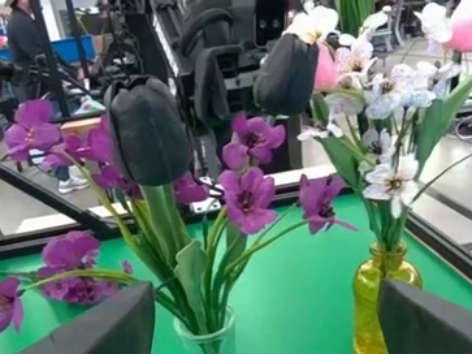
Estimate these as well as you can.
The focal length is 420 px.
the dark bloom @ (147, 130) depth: 6.4 inches
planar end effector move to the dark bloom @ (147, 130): left: 1.5 inches / up: 1.4 inches
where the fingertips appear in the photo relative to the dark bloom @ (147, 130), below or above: below
